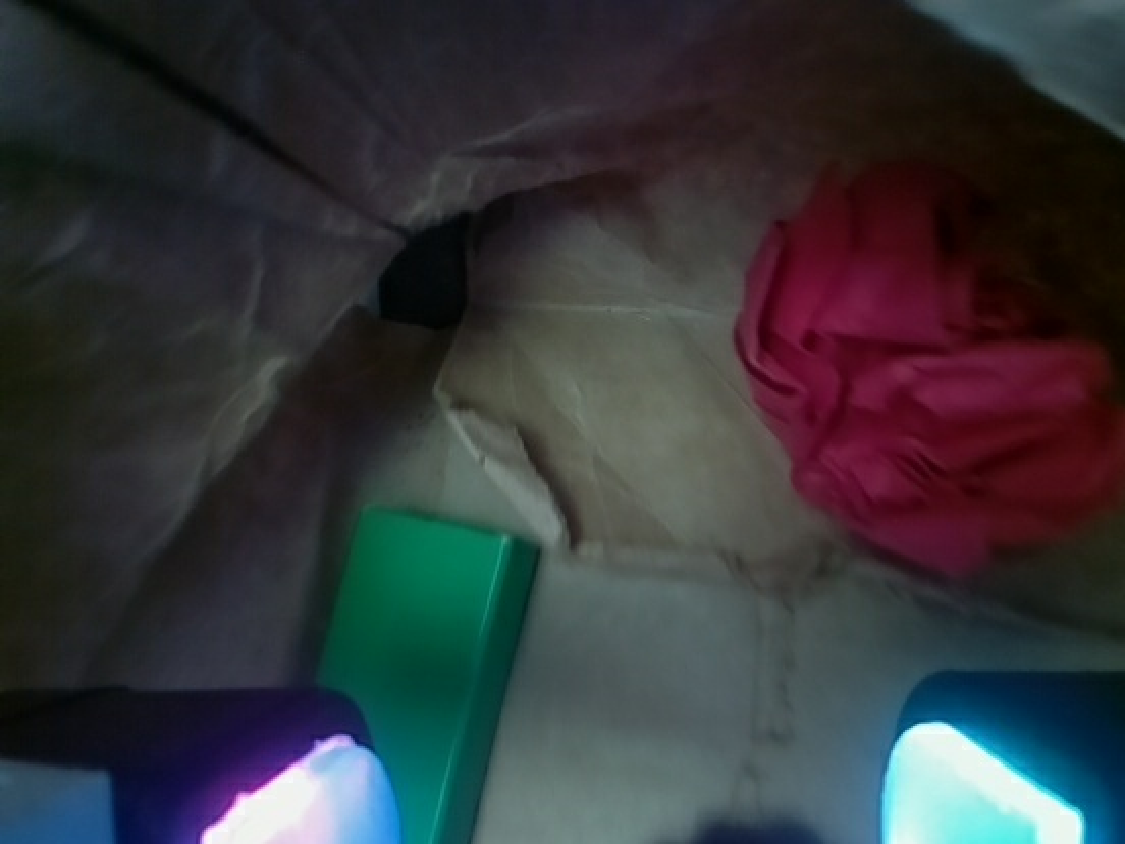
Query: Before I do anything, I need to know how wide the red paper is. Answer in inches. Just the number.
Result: 2.3
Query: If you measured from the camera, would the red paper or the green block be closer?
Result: red paper
